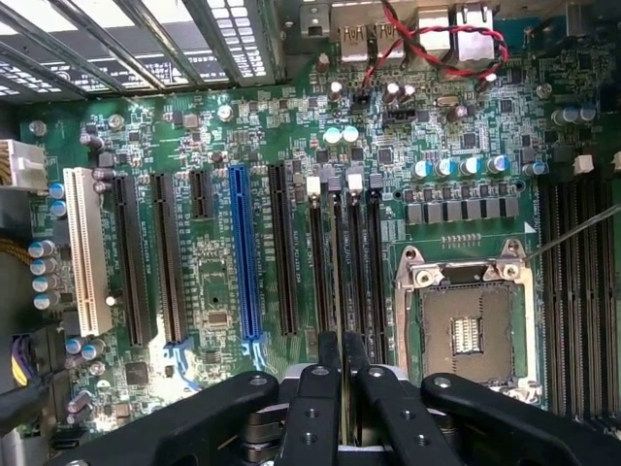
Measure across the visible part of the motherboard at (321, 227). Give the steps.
Physical span ≈ 26.7 cm
Edges: (53, 242), (542, 215)
Span in pixels = √((542 − 53)² + (242 − 215)²) = 490 px
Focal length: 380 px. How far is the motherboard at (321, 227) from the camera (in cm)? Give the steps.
Depth = focal length × physical span / span in pixels = 380 × 26.7 / 490 = 20.7 cm
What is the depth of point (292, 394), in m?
0.10
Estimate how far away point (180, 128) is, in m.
0.20
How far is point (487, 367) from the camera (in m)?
0.21
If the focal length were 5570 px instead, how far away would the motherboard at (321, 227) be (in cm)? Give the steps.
Depth = focal length × physical span / span in pixels = 5570 × 26.7 / 490 = 303.5 cm
